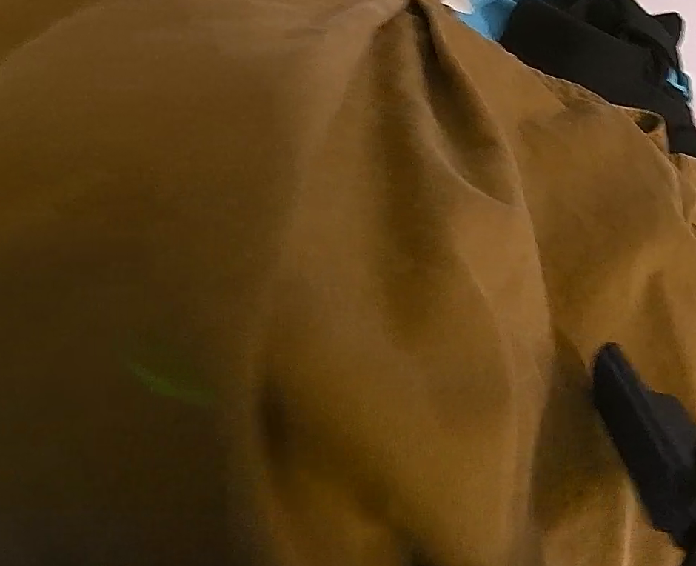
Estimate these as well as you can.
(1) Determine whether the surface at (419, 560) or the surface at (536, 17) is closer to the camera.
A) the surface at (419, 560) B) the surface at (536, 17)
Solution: A)
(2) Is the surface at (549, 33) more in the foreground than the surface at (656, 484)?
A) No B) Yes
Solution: A)
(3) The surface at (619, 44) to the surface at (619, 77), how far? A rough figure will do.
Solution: 2 cm
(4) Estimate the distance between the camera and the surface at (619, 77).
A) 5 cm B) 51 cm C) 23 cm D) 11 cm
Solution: C)
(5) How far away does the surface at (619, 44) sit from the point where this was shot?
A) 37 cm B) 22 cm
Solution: B)
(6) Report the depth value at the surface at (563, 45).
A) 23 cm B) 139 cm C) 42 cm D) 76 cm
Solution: A)
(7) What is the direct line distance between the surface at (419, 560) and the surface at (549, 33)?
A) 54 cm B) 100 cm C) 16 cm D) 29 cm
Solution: D)
